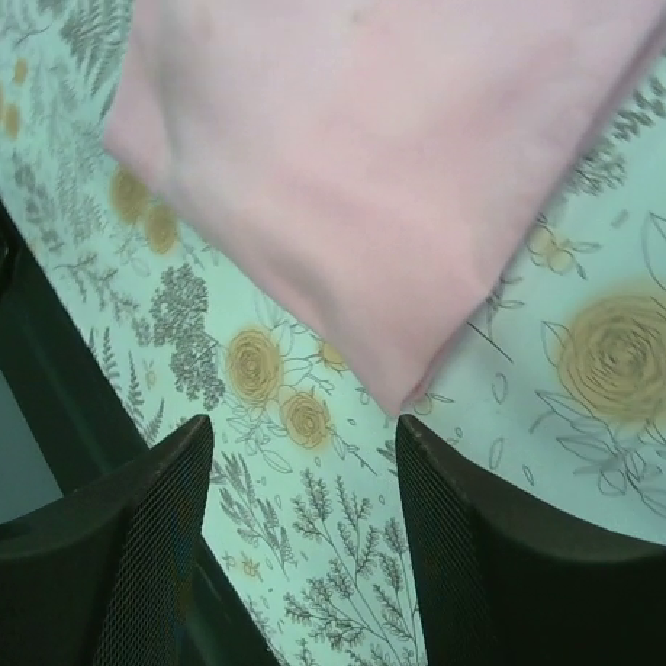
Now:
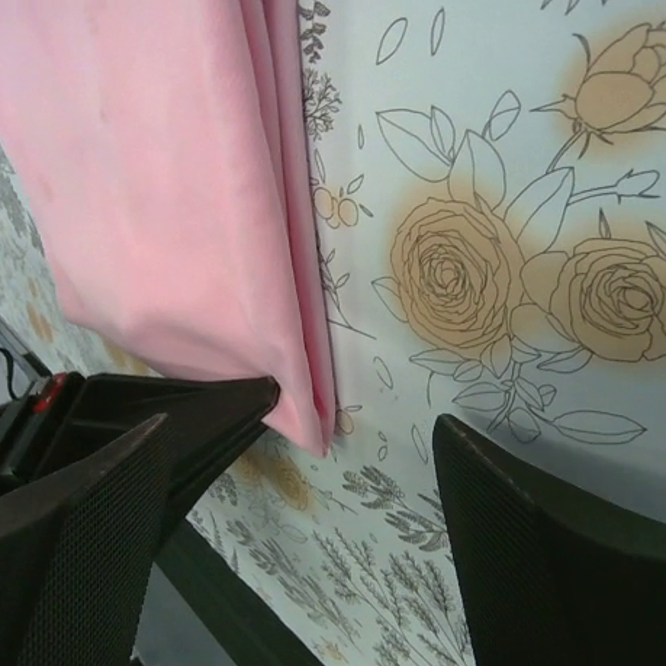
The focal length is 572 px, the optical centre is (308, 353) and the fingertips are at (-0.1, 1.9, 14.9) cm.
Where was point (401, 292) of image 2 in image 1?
[568, 344]
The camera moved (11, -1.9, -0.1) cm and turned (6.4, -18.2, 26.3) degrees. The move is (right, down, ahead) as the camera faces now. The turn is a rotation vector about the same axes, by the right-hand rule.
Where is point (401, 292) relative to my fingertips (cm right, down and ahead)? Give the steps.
In image 1: (568, 344)
Lens distortion: small
With the camera's turn undone = (568, 344) rotated by (-6.4, 18.2, -26.3) degrees = (798, 225)
Parallax in x = 798 - 401 = 397 px
Pixels from centre = 798 - 308 = 490 px
Depth = (focal length * move right - pixels from centre * move ahead) / parallax = (572 * 11 - 490 * (-0.1)) / 397 = (6292 - (-49)) / 397 = 6341 / 397 = 16.0 cm
Right of the camera = (x - centre x) * depth / focal length = (401 - 308) * 16.0 / 572 = 2.6 cm
Down from the camera = (y - centre y) * depth / focal length = (292 - 353) * 16.0 / 572 = -1.7 cm
Offset = (right, down, depth) - fingertips = (2.6, -1.7, 16.0) - (-0.1, 1.9, 14.9) = (2.7, -3.6, 1.1) cm
Between the fingers? no
